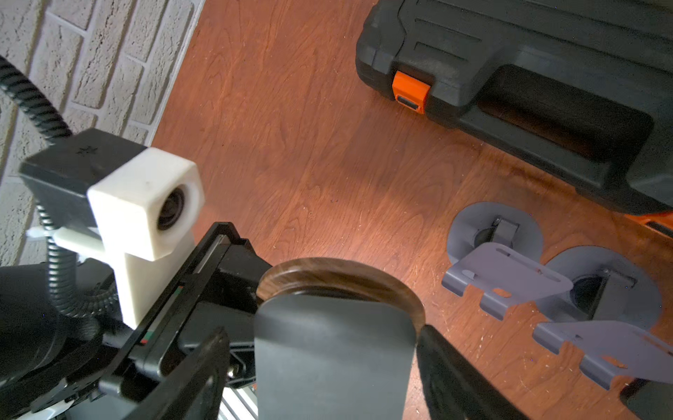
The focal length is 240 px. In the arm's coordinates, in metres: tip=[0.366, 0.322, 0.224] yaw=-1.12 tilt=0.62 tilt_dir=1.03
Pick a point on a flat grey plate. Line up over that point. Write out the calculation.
Flat grey plate: pixel (332, 360)
Going straight down, the gripper lands at: (326, 340)
Offset right in the image: about 0.005 m
Offset up in the image: about -0.002 m
Image right, in the arm's axes = (cos(yaw), sin(yaw)) = (cos(-1.12), sin(-1.12)) = (0.436, -0.900)
Image up, in the arm's axes = (-sin(yaw), cos(yaw)) = (0.900, 0.436)
Move = offset right * image right + offset up * image up = 0.005 * (0.436, -0.900) + (-0.002) * (0.900, 0.436) = (0.000, -0.005) m
Target = tip + move = (0.366, 0.322) + (0.000, -0.005) = (0.366, 0.317) m
Distance to move = sqrt(0.000^2 + (-0.005)^2) = 0.005 m
Lined up already (within 0.02 m)? 0.005 < 0.02, so yes
